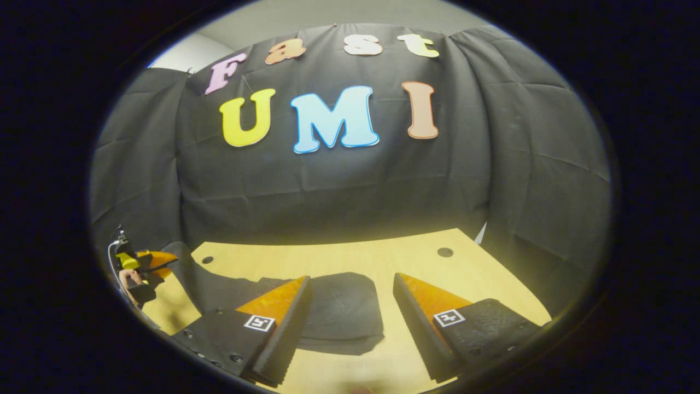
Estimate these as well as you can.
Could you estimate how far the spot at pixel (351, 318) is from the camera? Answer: 27.4 centimeters
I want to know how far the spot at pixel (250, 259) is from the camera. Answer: 51.0 centimeters
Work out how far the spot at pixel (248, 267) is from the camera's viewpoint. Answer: 46.7 centimeters
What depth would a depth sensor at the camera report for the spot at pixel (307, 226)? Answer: 74.0 centimeters
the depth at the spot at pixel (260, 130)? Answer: 62.7 centimeters
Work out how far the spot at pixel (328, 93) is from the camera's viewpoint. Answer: 58.7 centimeters
